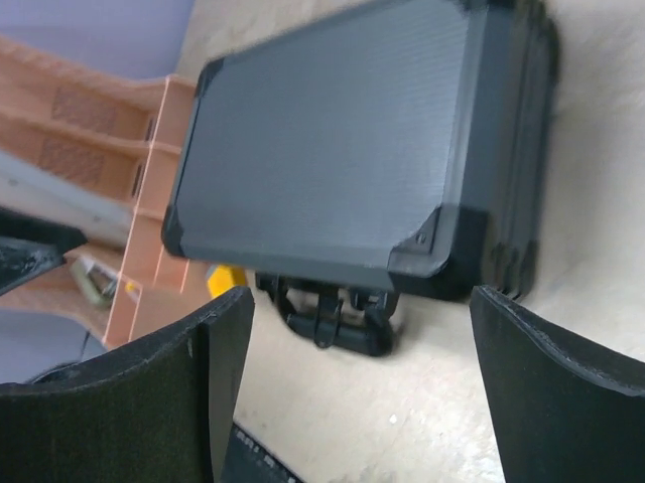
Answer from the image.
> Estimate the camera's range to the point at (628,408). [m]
0.056 m
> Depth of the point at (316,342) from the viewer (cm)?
39.2 cm
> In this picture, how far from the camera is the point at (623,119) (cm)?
26.2 cm
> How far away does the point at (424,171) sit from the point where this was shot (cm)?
24.8 cm
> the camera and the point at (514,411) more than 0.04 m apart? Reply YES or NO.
YES
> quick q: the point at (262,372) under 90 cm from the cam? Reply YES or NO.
YES
